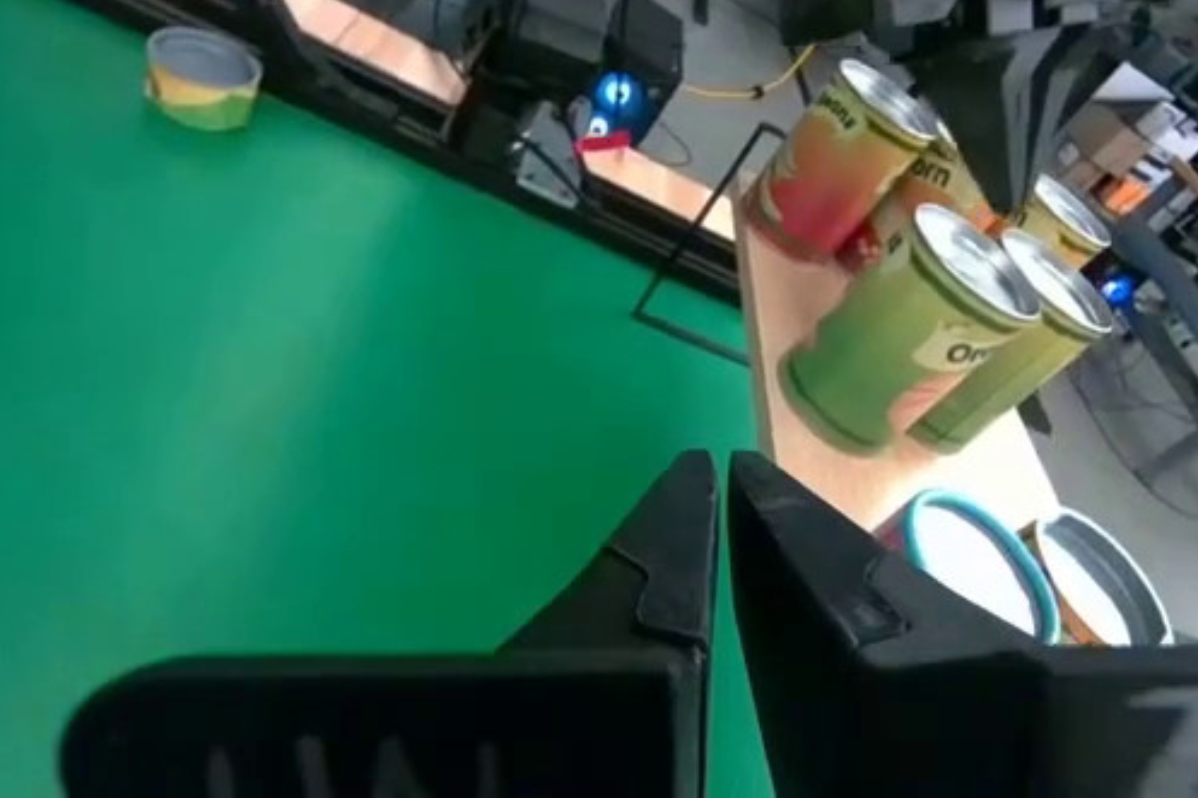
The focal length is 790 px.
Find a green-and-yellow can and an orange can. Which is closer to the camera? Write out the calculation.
Green-and-yellow can: at (203, 71), depth: about 49.6 cm
Orange can: at (852, 145), depth: about 42.0 cm
Compare the depths: 42.0 < 49.6
Closer: orange can
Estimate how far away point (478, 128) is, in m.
0.590
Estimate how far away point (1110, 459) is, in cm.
300.0
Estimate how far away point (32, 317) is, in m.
0.365
